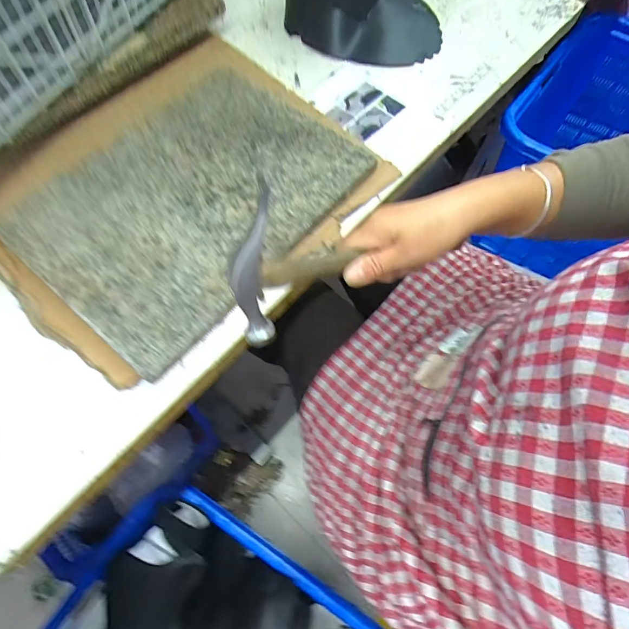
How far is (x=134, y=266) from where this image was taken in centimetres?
44.3

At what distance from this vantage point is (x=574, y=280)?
0.241m

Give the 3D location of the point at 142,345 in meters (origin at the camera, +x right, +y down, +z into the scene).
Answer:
(-0.183, 0.033, 0.404)

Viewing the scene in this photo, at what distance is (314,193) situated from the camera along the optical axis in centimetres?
48.2

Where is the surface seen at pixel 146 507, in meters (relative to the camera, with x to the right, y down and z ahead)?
(-0.307, 0.355, 0.690)

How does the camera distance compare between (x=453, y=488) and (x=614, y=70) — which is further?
(x=614, y=70)

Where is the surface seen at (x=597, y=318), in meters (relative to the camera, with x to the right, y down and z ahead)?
(0.166, 0.002, 0.212)

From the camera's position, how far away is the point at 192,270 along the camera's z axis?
439 mm

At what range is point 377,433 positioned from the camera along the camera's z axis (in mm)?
432

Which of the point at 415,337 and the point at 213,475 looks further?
the point at 213,475

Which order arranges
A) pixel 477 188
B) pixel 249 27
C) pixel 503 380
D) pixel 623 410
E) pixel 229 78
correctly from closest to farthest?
1. pixel 623 410
2. pixel 503 380
3. pixel 477 188
4. pixel 229 78
5. pixel 249 27

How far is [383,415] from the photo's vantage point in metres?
0.444

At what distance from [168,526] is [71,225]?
0.522 metres

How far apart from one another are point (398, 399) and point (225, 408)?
76.1 centimetres

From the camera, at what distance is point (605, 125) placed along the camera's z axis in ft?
3.306

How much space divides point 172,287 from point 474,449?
13.68 inches

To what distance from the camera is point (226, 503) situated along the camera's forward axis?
1.024 metres

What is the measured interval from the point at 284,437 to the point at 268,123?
0.814 m

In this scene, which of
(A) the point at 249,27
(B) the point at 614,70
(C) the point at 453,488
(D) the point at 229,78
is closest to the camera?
(C) the point at 453,488

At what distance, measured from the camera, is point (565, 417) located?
195 millimetres

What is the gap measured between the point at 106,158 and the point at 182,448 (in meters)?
0.719

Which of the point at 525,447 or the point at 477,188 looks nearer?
the point at 525,447

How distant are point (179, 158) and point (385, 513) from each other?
1.649ft
